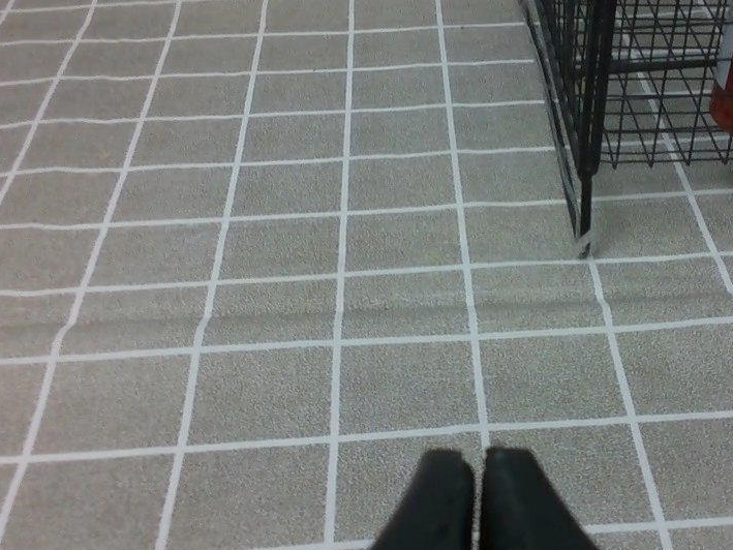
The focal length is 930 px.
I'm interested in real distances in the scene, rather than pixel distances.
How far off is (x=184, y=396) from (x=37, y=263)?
101 millimetres

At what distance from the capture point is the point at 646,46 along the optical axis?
46.8 cm

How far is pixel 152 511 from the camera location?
283 millimetres

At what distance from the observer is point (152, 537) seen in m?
0.276

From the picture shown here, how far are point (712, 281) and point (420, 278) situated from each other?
11.0 centimetres

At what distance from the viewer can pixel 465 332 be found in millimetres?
328

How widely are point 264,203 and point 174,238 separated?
40 millimetres

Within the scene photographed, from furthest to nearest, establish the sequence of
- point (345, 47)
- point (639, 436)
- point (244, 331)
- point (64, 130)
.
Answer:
point (345, 47), point (64, 130), point (244, 331), point (639, 436)

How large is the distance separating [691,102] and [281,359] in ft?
0.770

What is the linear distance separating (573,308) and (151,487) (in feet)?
0.508

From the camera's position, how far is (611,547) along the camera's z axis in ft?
0.851

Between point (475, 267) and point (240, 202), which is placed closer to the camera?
point (475, 267)

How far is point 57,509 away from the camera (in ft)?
0.940

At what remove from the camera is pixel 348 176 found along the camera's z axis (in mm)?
407

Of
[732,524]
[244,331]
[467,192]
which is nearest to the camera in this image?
[732,524]

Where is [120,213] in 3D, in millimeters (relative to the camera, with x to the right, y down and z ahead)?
(-101, -25, 398)

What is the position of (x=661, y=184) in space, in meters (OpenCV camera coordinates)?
(0.124, -0.038, 0.386)

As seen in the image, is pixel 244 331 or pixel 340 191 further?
pixel 340 191

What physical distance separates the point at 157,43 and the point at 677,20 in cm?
27.5

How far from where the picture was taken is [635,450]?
0.932ft

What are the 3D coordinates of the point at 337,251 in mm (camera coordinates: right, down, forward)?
(-11, -9, 368)

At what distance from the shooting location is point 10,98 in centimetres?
47.9

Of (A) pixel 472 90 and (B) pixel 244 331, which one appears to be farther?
(A) pixel 472 90
